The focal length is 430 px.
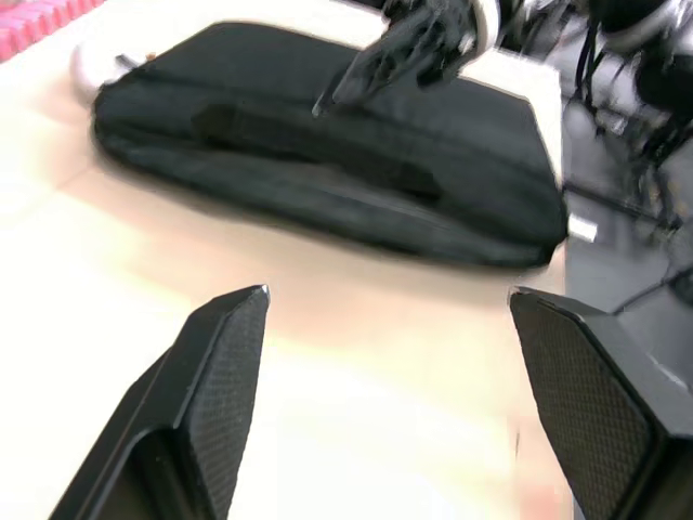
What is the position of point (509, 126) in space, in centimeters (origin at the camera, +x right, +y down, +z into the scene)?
(15.6, -12.6, 40.3)

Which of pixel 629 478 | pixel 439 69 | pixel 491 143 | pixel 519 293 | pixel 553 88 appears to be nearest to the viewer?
pixel 629 478

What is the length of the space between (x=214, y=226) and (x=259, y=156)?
0.061 m

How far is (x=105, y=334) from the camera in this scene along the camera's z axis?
0.241 m

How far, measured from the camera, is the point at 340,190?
30.4cm

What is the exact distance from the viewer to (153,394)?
6.1 cm

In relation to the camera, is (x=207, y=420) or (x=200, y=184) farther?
(x=200, y=184)

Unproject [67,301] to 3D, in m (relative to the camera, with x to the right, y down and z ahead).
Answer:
(-0.166, 0.025, 0.253)

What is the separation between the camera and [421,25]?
9.43 inches

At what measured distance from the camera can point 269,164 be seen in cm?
30.9

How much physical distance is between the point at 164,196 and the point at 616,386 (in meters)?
0.325

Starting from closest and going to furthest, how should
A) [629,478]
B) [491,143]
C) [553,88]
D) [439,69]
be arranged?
[629,478] → [439,69] → [491,143] → [553,88]

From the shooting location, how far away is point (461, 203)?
30.8 cm

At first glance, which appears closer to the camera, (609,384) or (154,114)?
(609,384)

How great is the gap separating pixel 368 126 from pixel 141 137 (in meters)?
0.175

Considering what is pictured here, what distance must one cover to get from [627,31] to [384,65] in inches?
8.45

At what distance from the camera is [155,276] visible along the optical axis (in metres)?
0.273

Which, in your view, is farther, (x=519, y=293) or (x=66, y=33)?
(x=66, y=33)

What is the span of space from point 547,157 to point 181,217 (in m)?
0.317

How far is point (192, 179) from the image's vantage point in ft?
0.973

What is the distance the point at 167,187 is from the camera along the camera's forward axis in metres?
0.333

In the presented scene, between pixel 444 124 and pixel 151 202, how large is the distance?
0.827 ft

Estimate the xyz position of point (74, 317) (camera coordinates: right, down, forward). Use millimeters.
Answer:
(-158, 34, 246)
